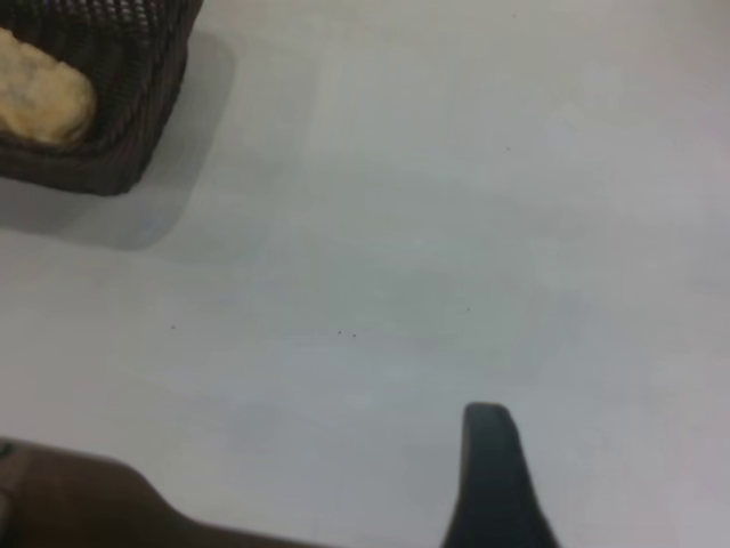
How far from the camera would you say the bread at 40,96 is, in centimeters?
45.3 cm.
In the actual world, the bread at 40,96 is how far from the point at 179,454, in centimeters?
24.7 cm.
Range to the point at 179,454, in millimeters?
411 mm.
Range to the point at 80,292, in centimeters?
45.4 cm.
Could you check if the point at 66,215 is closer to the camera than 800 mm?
Yes.
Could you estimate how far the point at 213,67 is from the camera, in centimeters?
54.1 cm.
